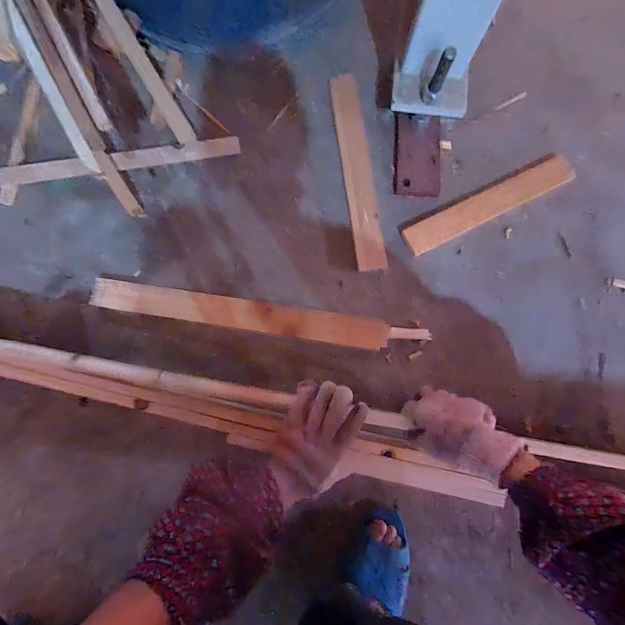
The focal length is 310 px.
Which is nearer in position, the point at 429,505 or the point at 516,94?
the point at 429,505

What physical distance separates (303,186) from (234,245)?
0.528 feet

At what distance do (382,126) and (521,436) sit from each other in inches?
22.64

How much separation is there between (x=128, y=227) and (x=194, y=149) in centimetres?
18.0

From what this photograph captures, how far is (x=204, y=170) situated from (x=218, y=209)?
75 mm

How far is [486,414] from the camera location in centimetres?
38.3

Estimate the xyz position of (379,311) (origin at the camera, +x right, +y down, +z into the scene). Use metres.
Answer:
(0.114, -0.002, 0.516)

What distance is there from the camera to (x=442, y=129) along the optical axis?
1.801 ft

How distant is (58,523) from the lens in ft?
1.582

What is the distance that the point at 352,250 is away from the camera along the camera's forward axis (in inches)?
20.54

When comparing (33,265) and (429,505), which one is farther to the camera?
(33,265)

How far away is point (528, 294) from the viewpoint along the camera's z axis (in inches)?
20.03

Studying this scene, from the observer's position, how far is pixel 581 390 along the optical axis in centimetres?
49.2

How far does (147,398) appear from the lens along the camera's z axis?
0.457m

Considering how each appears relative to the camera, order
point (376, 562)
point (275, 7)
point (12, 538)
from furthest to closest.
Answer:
point (275, 7)
point (12, 538)
point (376, 562)

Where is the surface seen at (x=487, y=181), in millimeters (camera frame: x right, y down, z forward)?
(303, -227, 529)

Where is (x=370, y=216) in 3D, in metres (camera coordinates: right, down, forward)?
(0.100, -0.163, 0.520)

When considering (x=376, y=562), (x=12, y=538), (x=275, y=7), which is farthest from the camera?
(x=275, y=7)

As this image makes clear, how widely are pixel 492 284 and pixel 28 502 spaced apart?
0.833 metres

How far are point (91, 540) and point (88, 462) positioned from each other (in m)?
0.114

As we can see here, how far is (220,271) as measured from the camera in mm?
542

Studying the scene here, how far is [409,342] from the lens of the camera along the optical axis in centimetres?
49.7
